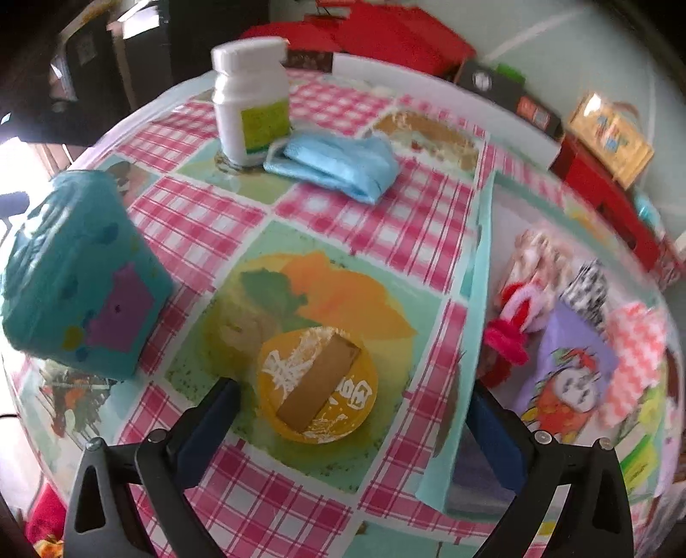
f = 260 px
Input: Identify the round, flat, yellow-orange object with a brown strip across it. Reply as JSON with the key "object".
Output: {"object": "round lid or disc"}
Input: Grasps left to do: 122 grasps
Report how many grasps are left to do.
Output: There are 122 grasps left to do.
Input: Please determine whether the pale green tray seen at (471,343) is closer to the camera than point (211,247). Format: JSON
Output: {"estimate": true}
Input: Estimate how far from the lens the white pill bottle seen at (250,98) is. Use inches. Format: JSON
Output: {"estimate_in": 5.0}
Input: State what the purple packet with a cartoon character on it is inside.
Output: The pale green open box
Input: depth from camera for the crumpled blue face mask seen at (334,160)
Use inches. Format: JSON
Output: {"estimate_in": 6.2}
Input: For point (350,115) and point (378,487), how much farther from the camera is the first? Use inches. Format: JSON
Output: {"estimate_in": 5.2}
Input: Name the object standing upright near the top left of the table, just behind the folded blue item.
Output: It is a white plastic bottle with a white cap and a yellow-green label.
